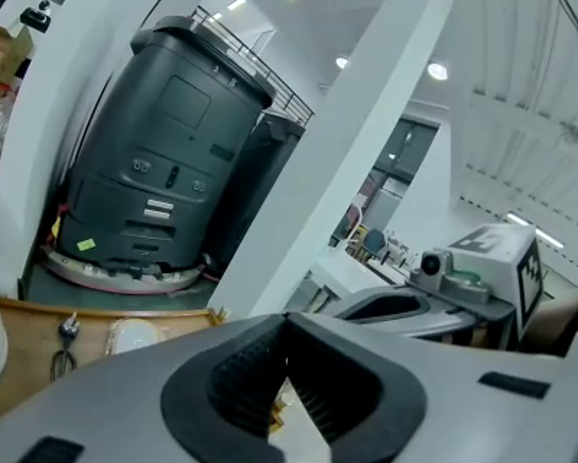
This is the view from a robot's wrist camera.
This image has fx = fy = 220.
depth of the surface at (226, 48)
[inches] Answer: Roughly 20.7in
Find the real distance, not the image one, between the surface at (114, 187) and the surface at (165, 141). [inches] Answer: Roughly 8.8in
Distance of the surface at (405, 171) from the lens (inches)? Answer: Roughly 215.3in
When you look at this photo, can you tell me which of the two, the surface at (295, 12) or the surface at (213, 84), is positioned farther away from the camera that took it? Answer: The surface at (295, 12)
Taking depth into account, what's the distance between the surface at (226, 48) and the surface at (295, 12) (inches)? Answer: Roughly 199.4in
Find the depth of the surface at (114, 187). [inches] Answer: Roughly 22.8in
i need the depth for the surface at (165, 141)
[inches] Answer: Roughly 24.2in
what is distance of the surface at (315, 185) to the camera
[inches] Answer: Roughly 29.6in
